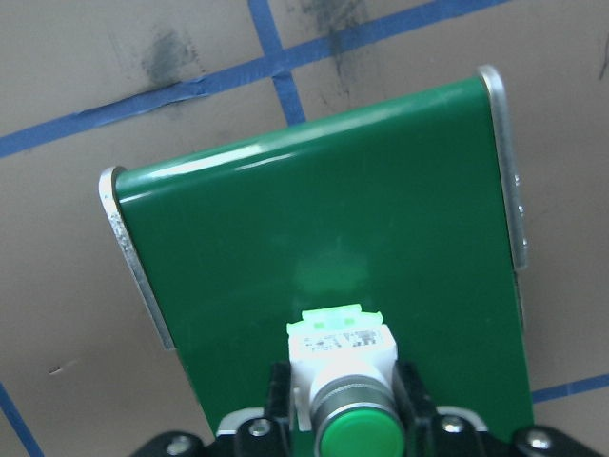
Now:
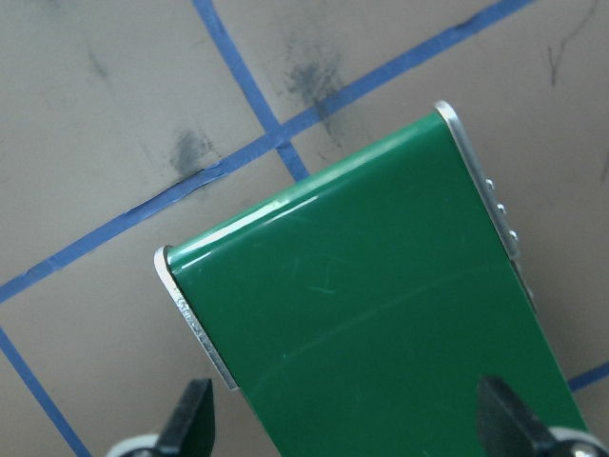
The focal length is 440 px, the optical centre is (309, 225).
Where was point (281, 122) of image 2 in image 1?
[284, 46]
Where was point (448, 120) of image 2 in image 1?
[492, 92]
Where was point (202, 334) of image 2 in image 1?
[143, 281]
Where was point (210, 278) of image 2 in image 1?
[165, 218]
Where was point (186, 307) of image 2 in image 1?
[129, 246]
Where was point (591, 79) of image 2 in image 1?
out of view
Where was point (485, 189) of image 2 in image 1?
[511, 185]
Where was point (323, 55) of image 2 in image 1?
out of view
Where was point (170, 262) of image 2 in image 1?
[119, 189]
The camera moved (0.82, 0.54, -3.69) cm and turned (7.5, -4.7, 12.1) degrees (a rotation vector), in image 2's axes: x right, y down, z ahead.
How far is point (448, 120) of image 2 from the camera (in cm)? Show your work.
Match in image 1: (492, 92)
Lens distortion: small
Without the rotation = (492, 92) rotated by (-7.5, 4.7, -12.1) degrees = (502, 110)
Disparity in x = 502 - 448 = 54 px
Pixels from centre = 502 - 309 = 193 px
Depth = (focal length × move right - pixels from centre × move ahead) / disparity = (440 × 0.82 - 193 × (-3.69)) / 54 = (360.8 - (-712.17)) / 54 = 1072.97 / 54 = 19.9 cm
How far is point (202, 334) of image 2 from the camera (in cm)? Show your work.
Match in image 1: (143, 281)
Lens distortion: small
Without the rotation = (143, 281) rotated by (-7.5, 4.7, -12.1) degrees = (200, 369)
Disparity in y = 369 - 334 = 35 px
Pixels from centre = 369 - 225 = 144 px
Depth = (focal length × move down - pixels from centre × move ahead) / disparity = (440 × 0.54 - 144 × (-3.69)) / 35 = (237.6 - (-531.36)) / 35 = 768.96 / 35 = 22.0 cm
